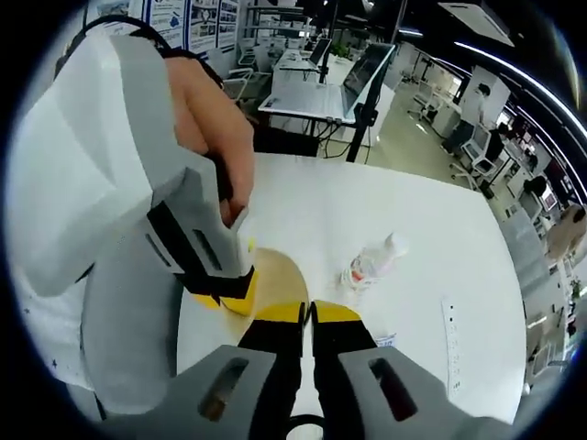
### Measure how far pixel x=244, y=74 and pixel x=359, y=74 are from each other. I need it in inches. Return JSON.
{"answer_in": 79.3}

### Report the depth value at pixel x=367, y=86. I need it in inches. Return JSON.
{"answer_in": 14.7}

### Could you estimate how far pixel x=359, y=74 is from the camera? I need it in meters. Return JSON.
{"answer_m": 0.463}

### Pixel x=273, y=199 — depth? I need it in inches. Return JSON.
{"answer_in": 18.1}

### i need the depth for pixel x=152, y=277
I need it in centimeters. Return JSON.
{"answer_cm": 26.2}

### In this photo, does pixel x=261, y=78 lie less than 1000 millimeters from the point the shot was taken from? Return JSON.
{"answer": false}

